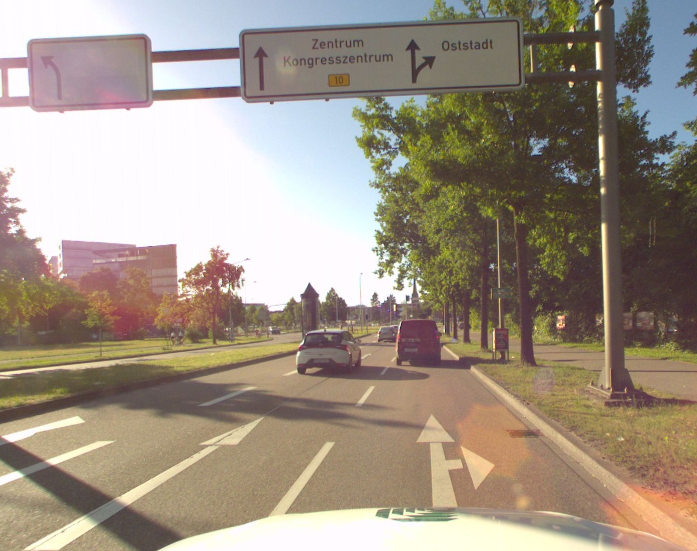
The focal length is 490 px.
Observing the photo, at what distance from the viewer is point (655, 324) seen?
2040cm

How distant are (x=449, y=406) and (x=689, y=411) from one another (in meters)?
3.89

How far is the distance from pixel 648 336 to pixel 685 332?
6.95ft

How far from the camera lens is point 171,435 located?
281 inches

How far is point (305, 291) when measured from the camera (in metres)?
44.3

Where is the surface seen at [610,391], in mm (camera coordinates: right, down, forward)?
(4530, 1962, 7738)

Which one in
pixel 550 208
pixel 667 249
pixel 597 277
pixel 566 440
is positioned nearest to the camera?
pixel 566 440

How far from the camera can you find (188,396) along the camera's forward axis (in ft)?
37.5

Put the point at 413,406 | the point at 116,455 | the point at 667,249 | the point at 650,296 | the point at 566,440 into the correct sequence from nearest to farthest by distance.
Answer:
the point at 566,440
the point at 116,455
the point at 413,406
the point at 667,249
the point at 650,296

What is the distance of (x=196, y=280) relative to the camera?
2126 inches

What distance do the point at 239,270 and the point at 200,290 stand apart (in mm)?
5020

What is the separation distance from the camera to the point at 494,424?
7017 millimetres

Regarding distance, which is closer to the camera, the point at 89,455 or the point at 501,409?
the point at 89,455

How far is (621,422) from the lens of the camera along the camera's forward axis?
590 centimetres

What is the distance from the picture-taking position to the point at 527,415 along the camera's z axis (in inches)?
297

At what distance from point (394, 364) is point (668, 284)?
10.6m

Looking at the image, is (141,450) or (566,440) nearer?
(566,440)

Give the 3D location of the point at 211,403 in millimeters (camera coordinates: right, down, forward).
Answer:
(-2708, 2587, 10117)

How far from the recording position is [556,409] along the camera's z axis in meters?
7.02

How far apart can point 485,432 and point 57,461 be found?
210 inches

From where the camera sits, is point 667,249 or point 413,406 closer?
point 413,406

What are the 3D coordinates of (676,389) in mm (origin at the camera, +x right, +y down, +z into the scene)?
(6314, 2145, 8479)

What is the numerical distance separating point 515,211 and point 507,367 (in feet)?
15.6
